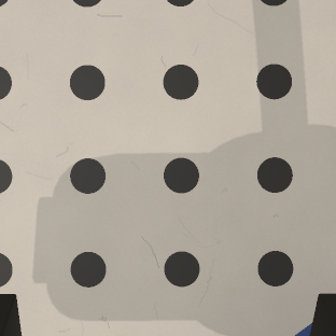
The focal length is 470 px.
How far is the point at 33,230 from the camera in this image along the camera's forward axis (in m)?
0.164

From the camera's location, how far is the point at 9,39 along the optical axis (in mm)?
167

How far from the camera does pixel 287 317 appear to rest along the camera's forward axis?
171 millimetres

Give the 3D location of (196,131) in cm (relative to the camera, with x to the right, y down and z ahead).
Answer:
(1.0, -1.3, 17.1)

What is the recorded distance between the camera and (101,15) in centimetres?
17.0

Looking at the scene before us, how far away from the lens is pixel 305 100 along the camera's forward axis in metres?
0.176

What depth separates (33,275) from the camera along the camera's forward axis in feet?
0.534

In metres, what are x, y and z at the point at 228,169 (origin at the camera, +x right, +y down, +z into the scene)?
(0.022, 0.001, 0.172)

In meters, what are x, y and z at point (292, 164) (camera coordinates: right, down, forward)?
(0.044, -0.001, 0.174)

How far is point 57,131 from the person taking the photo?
167mm

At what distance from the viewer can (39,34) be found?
16.8cm

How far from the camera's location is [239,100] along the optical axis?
0.173m
